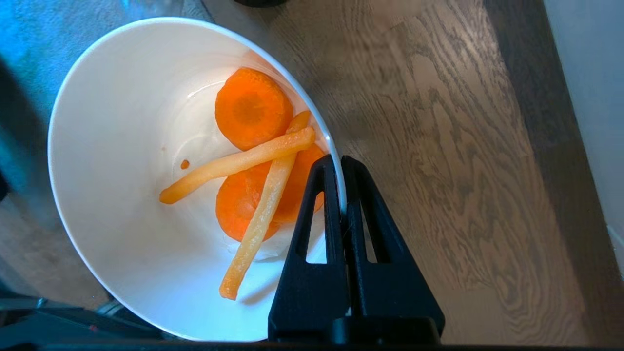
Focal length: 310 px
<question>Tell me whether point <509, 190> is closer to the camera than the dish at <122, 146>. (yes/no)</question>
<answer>No.</answer>
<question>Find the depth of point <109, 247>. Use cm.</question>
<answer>~13.9 cm.</answer>
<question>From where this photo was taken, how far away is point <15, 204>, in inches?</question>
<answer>~42.3 in.</answer>
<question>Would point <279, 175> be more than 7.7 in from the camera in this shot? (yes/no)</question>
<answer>No.</answer>
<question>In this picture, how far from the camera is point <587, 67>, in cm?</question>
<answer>~34.2 cm.</answer>
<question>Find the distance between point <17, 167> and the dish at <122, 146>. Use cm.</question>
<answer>~119.0 cm.</answer>
